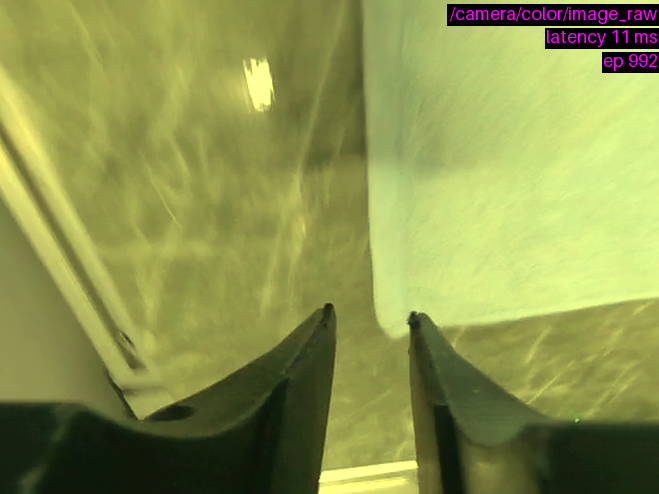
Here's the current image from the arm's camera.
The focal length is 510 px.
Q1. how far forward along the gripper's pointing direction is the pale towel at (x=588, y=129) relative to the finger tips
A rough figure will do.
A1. Something like 84mm.

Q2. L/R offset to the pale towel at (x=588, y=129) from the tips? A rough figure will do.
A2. Something like 81mm right.

